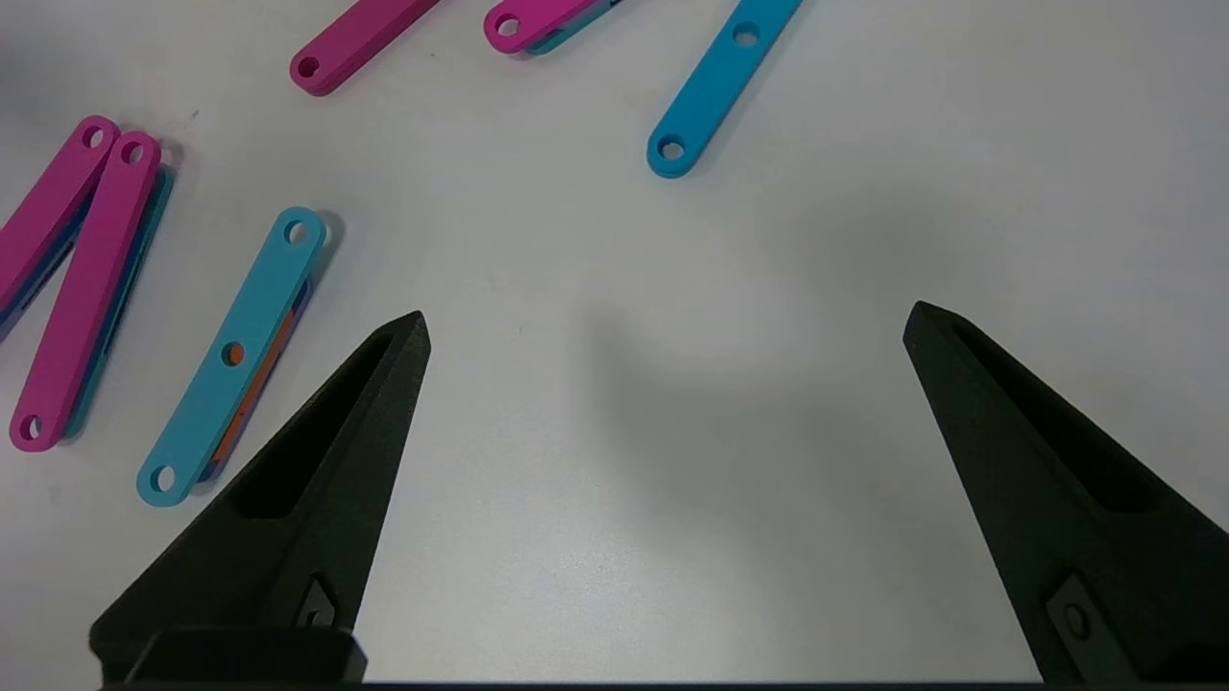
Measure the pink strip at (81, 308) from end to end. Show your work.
Physical size ~ 12.8 cm
Edges: (29, 451), (145, 134)
Size in the image = sqrt((145 - 29)**2 + (451 - 134)**2) = 338 px
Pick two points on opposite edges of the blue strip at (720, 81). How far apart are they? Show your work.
Physical size ~ 1.9 cm
Edges: (697, 66), (740, 94)
Size in the image = sqrt((740 - 697)**2 + (94 - 66)**2) = 51 px
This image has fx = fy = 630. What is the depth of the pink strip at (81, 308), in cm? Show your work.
Distance from the camera = focal length * physical size / size in the image = 630 * 12.8 / 338 = 23.9 cm
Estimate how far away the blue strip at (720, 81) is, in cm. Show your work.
Distance from the camera = focal length * physical size / size in the image = 630 * 1.9 / 51 = 23.5 cm
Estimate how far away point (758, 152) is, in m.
0.224
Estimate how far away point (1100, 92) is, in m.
0.213
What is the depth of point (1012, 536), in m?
0.090
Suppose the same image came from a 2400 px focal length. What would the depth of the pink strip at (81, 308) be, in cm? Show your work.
Distance from the camera = focal length * physical size / size in the image = 2400 * 12.8 / 338 = 90.9 cm
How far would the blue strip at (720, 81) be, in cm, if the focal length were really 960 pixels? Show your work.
Distance from the camera = focal length * physical size / size in the image = 960 * 1.9 / 51 = 35.8 cm
